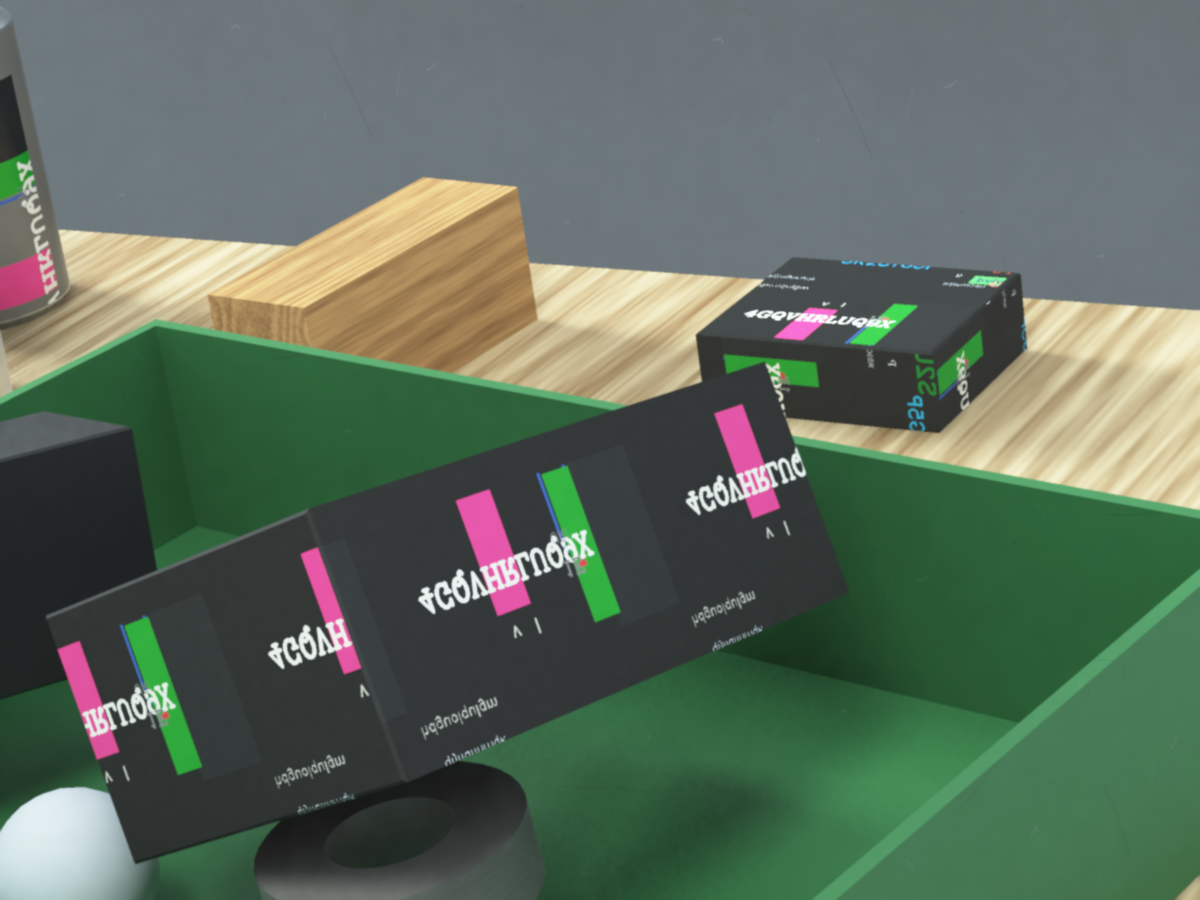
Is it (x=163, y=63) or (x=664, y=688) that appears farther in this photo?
(x=163, y=63)

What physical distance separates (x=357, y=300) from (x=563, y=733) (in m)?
0.269

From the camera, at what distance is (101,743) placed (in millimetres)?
735

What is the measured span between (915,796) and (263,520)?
0.285 m

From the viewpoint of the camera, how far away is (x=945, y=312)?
3.436 feet

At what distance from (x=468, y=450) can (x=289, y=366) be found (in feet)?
0.240

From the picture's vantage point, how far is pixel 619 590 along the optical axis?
73.3 centimetres

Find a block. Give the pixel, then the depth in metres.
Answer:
[397,280], 1.106 metres

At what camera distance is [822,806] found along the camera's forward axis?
2.661 ft

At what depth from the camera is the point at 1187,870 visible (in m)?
0.757

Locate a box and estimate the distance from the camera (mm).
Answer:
(443,612), 691 mm

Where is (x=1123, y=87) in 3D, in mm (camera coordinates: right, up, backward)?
(219, 152, -1301)

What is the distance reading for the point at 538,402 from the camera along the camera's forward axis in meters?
0.906

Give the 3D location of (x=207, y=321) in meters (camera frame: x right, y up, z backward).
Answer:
(-0.155, 0.051, -1.224)

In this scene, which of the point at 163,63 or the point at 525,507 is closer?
the point at 525,507

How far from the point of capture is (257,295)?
108.5 cm

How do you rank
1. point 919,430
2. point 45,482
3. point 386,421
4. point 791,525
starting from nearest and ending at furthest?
1. point 791,525
2. point 45,482
3. point 386,421
4. point 919,430

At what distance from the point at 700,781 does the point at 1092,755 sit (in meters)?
0.150

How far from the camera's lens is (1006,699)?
2.745 feet
